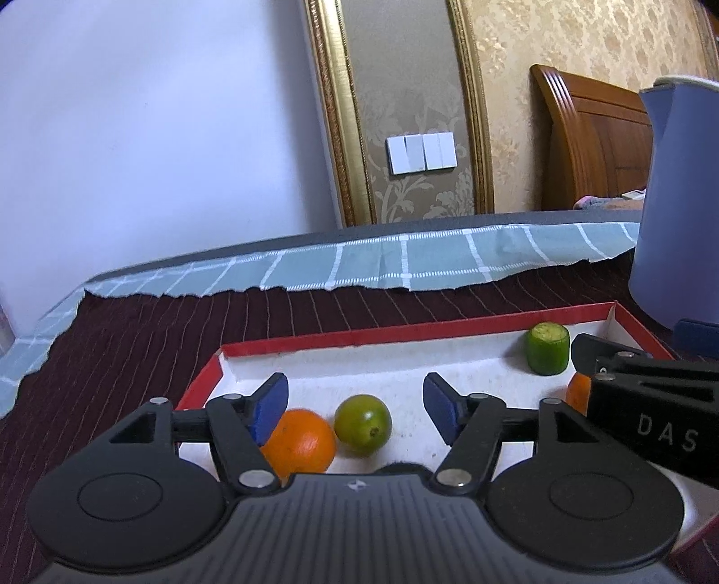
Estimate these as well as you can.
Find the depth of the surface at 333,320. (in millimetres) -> 315
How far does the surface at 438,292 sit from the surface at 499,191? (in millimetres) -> 709
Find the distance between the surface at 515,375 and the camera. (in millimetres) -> 212
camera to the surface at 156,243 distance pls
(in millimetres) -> 794
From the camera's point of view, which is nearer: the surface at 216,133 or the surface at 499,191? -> surface at 216,133
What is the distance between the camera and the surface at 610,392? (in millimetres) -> 72
